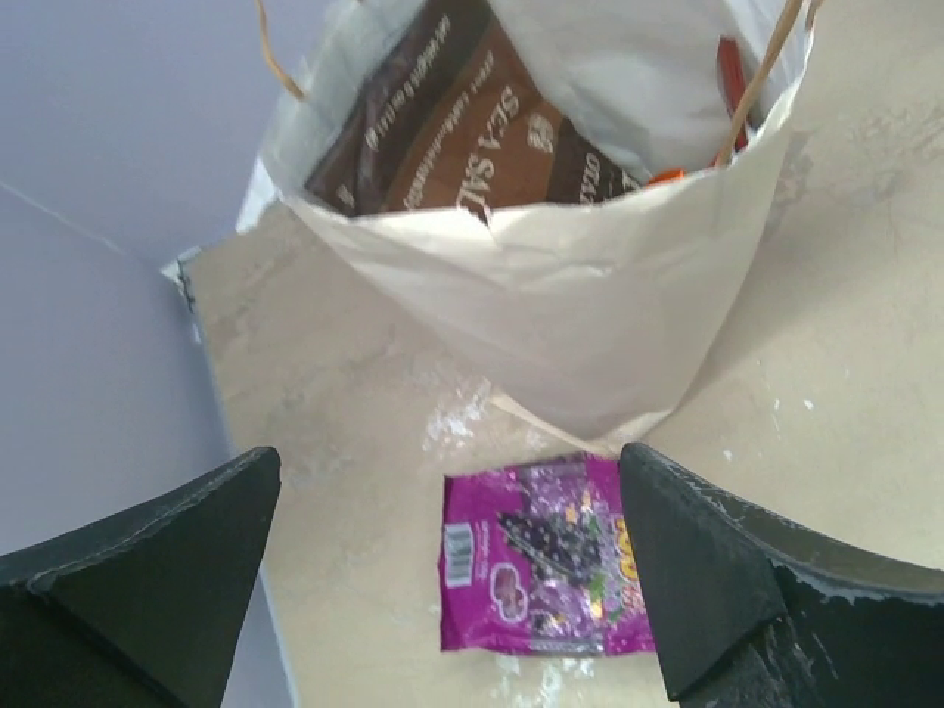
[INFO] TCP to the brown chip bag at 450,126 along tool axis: 27.9 cm
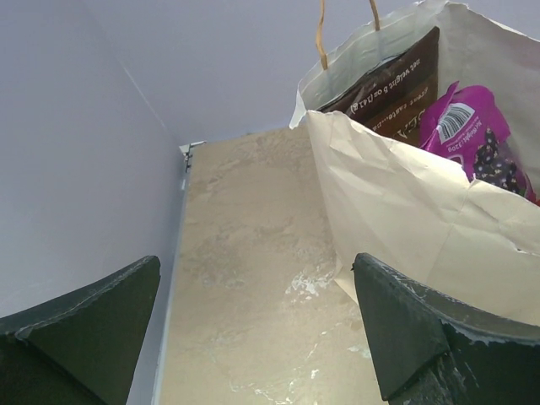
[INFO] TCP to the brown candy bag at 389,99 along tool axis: 21.6 cm
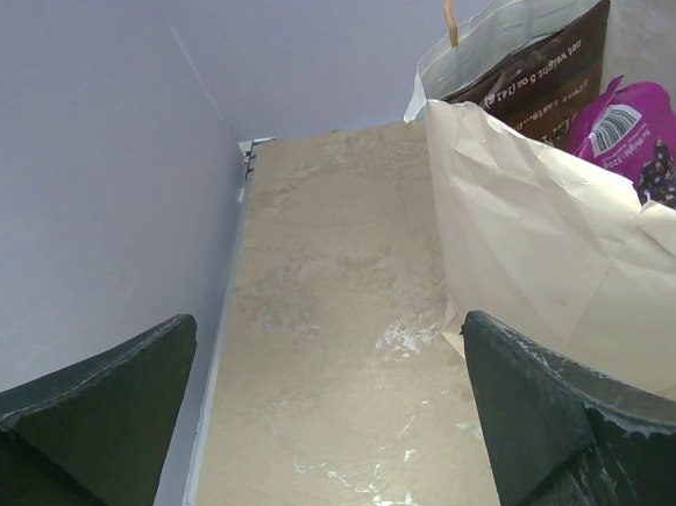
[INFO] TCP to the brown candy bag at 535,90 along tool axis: 22.8 cm
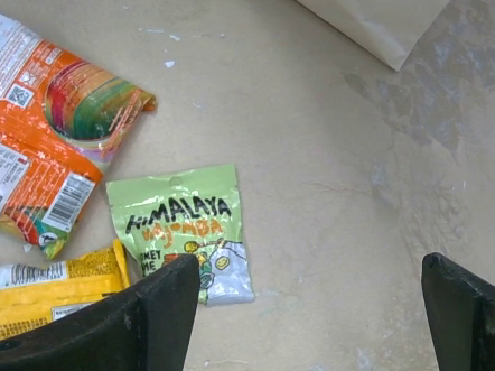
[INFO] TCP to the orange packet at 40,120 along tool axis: 13.5 cm
